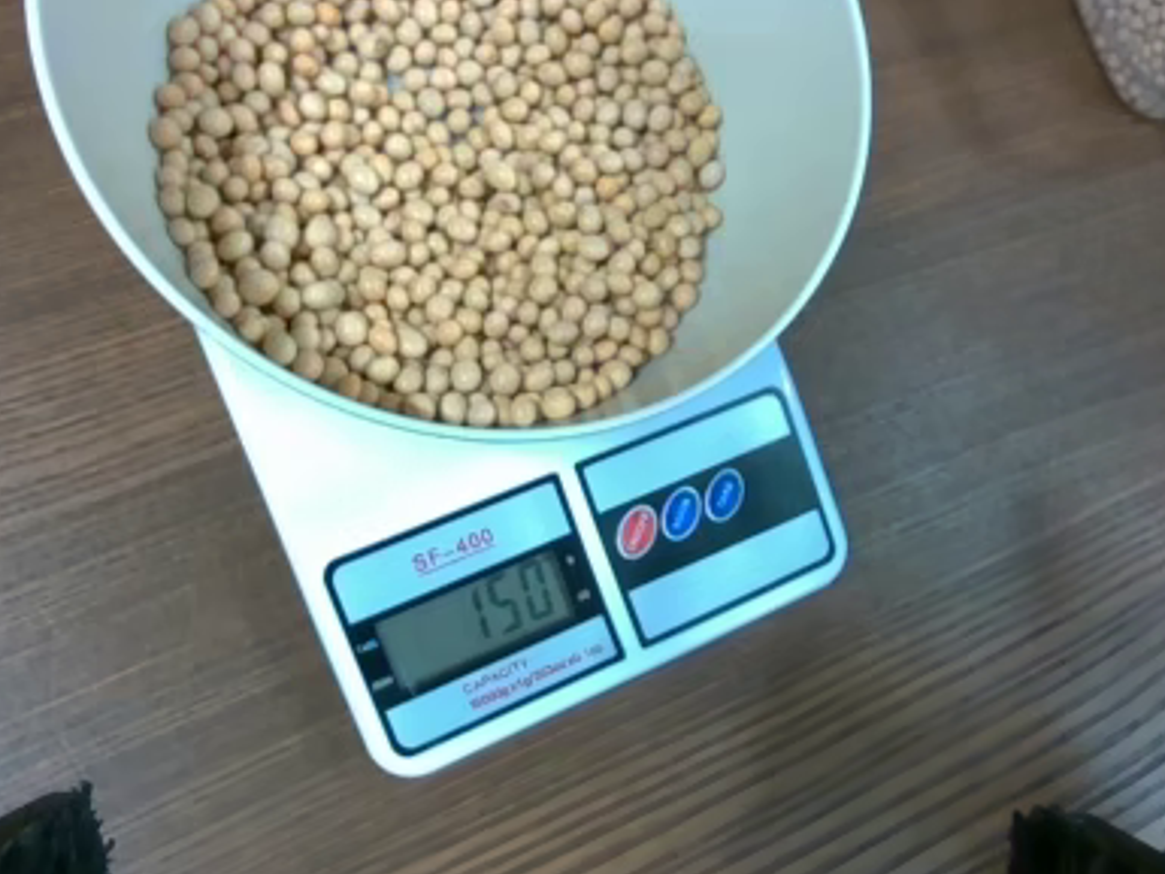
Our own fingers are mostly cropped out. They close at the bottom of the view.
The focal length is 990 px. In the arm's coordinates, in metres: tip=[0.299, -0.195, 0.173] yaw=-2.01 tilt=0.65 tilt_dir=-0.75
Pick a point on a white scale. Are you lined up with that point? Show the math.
White scale: at (515, 570)
Where the gripper would land if it went straight down: (435, 730)
Gap right in the picture ≈ 0.020 m
Gap up in the picture ≈ 0.044 m
Picture right, in the arm's axes = (cos(yaw), sin(yaw)) = (cos(-2.01), sin(-2.01)) = (-0.425, -0.905)
Picture up, in the arm's axes = (-sin(yaw), cos(yaw)) = (0.905, -0.425)
Move = gap right × picture right + gap up × picture up = 0.020 × (-0.425, -0.905) + 0.044 × (0.905, -0.425) = (0.031, -0.037) m
Target = tip + move = (0.299, -0.195) + (0.031, -0.037) = (0.330, -0.232) m
Length of the move = √(0.031² + (-0.037)²) = 0.048 m
Lined up (within 0.02 m)? 0.048 ≥ 0.02, so no
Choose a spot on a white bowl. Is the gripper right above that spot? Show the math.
White bowl: at (773, 19)
Where the gripper would land if it went straight down: (435, 730)
Gap right in the picture ≈ 0.070 m
Gap up in the picture ≈ 0.173 m
Picture right, in the arm's axes = (cos(yaw), sin(yaw)) = (cos(-2.01), sin(-2.01)) = (-0.425, -0.905)
Picture up, in the arm's axes = (-sin(yaw), cos(yaw)) = (0.905, -0.425)
Move = gap right × picture right + gap up × picture up = 0.070 × (-0.425, -0.905) + 0.173 × (0.905, -0.425) = (0.127, -0.137) m
Target = tip + move = (0.299, -0.195) + (0.127, -0.137) = (0.426, -0.332) m
Length of the move = √(0.127² + (-0.137)²) = 0.187 m
Lined up (within 0.02 m)? 0.187 ≥ 0.02, so no
